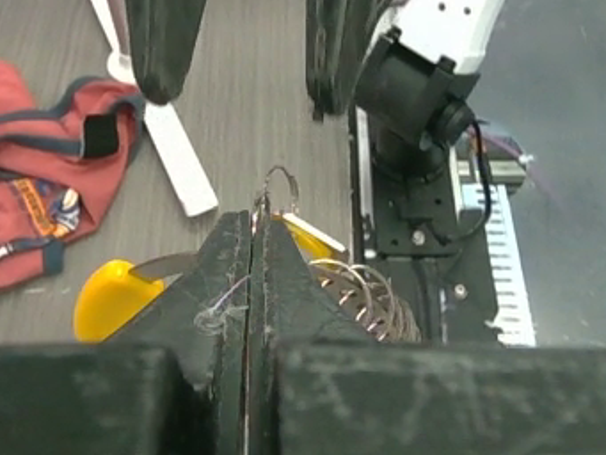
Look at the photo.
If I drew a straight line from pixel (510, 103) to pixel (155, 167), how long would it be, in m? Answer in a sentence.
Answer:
Taking depth into account, pixel (510, 103) and pixel (155, 167) are 0.343 m apart.
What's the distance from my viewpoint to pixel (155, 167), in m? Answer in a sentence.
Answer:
Pixel (155, 167) has a depth from the camera of 0.634 m.
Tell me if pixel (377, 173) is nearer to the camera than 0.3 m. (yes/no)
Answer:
no
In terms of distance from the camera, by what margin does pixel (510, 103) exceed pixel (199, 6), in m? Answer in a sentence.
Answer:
The distance from the camera to pixel (510, 103) exceeds that to pixel (199, 6) by 0.522 m.
